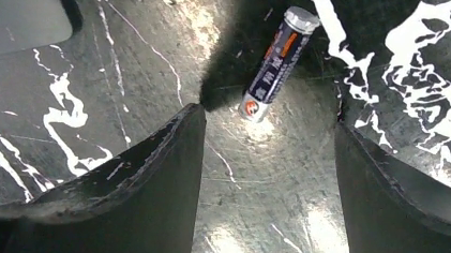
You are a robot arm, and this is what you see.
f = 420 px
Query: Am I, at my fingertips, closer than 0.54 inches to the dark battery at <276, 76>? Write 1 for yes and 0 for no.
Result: 0
